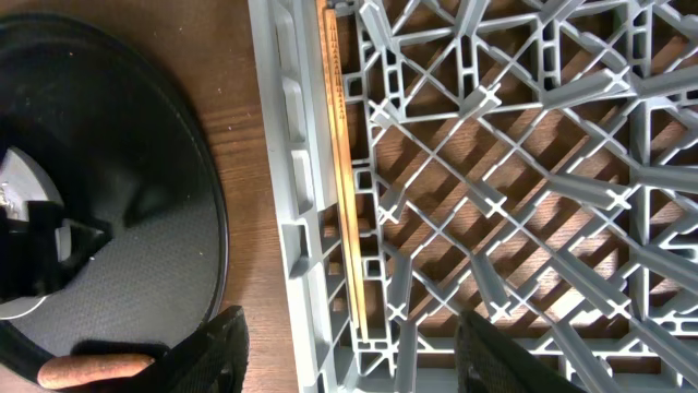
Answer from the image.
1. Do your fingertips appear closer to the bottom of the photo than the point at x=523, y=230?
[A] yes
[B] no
[A] yes
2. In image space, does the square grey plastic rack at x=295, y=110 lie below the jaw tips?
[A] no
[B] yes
[A] no
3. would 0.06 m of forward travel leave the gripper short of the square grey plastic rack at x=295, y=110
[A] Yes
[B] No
[A] Yes
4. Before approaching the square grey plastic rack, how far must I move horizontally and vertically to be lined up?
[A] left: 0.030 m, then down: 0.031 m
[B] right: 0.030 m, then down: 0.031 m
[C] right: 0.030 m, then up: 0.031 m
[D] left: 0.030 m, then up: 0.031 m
[D] left: 0.030 m, then up: 0.031 m
